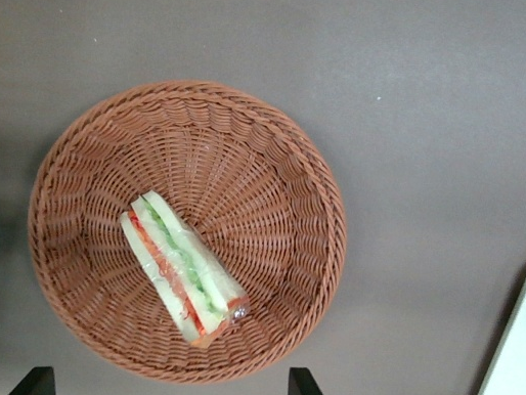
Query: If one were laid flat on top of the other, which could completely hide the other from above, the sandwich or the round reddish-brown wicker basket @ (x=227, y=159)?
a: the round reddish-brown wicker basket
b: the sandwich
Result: a
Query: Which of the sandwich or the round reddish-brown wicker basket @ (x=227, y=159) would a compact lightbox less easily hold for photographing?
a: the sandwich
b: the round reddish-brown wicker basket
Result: b
